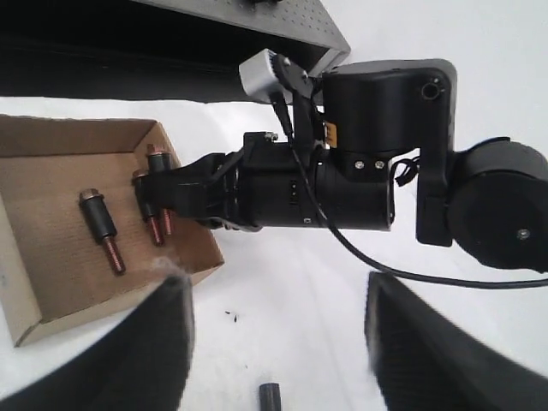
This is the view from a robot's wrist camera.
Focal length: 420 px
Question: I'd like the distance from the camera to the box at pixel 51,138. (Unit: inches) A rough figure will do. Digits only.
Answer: 14

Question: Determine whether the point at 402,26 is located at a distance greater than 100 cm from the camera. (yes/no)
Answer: no

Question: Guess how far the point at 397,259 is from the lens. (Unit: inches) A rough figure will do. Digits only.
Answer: 24

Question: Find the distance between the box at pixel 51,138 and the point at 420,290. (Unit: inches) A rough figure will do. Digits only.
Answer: 20

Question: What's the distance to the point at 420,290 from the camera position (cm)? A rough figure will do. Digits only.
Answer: 61

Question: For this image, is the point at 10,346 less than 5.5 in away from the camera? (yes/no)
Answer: no

